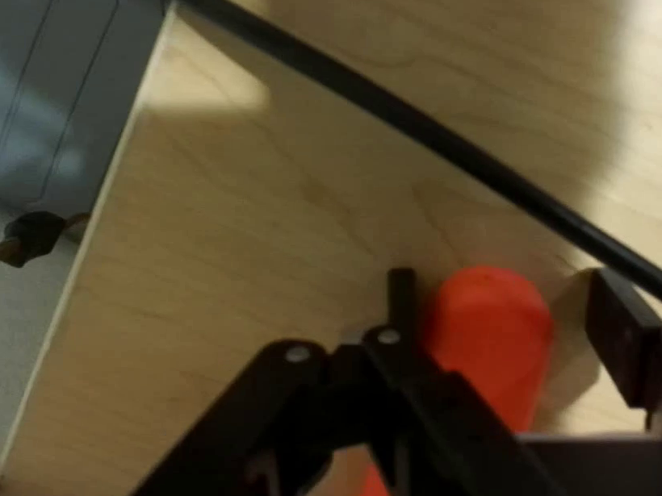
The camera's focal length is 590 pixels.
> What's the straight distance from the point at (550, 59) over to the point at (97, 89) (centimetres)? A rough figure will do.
Approximately 65 centimetres
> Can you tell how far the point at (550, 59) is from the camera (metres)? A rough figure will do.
Approximately 0.14 metres
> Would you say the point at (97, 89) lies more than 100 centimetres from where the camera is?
No
